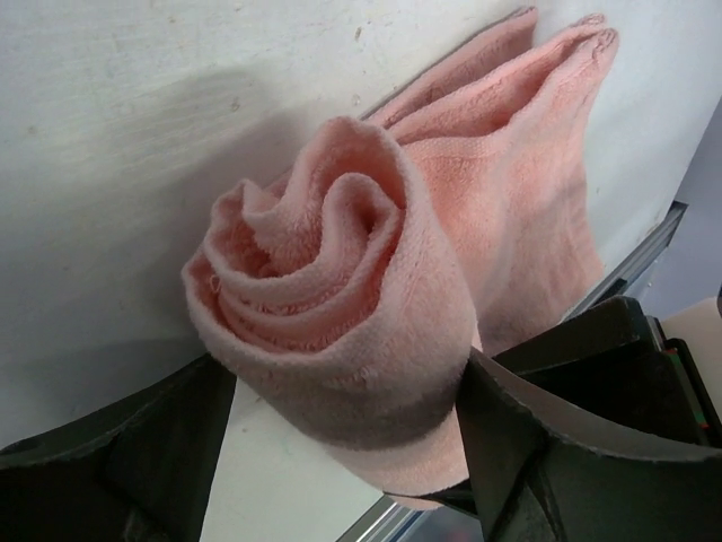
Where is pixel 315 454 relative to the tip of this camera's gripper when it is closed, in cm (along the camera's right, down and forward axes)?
(-1.9, 6.7, 7.6)

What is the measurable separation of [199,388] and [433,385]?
6.1 centimetres

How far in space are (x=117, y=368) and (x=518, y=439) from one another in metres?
0.107

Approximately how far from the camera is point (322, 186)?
0.103m

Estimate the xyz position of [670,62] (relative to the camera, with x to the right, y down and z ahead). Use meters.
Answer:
(0.225, -0.158, 0.324)

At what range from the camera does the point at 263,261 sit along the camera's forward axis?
0.104 metres

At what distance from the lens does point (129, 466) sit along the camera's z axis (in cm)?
7.9

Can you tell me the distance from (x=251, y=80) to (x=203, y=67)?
0.042ft

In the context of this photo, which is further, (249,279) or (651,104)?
(651,104)

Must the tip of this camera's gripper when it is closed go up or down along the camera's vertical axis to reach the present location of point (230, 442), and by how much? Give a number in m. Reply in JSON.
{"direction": "down", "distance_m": 0.042}

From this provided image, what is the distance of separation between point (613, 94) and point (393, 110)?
205mm

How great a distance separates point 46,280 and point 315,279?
0.063 metres

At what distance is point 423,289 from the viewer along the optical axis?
0.098 m

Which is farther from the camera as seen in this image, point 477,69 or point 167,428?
point 477,69

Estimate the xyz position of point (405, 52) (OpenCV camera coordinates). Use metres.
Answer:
(0.012, -0.073, 0.143)

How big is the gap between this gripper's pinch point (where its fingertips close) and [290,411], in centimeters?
4.3

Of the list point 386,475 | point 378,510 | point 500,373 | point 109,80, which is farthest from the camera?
point 378,510

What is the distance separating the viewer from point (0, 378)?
0.103m

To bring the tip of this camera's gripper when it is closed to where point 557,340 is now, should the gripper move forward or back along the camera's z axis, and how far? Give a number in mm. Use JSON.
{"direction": "forward", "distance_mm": 46}

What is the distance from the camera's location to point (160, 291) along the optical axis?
0.121 m

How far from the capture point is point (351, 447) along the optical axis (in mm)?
121

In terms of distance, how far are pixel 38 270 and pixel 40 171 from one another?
0.075 feet

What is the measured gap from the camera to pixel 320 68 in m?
0.124

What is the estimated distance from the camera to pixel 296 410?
10.6 cm

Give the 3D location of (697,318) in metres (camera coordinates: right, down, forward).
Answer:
(0.137, 0.018, 0.180)

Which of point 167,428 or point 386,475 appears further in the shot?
point 386,475

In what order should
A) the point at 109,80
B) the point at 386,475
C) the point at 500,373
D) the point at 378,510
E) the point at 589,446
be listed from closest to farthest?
the point at 589,446
the point at 109,80
the point at 500,373
the point at 386,475
the point at 378,510
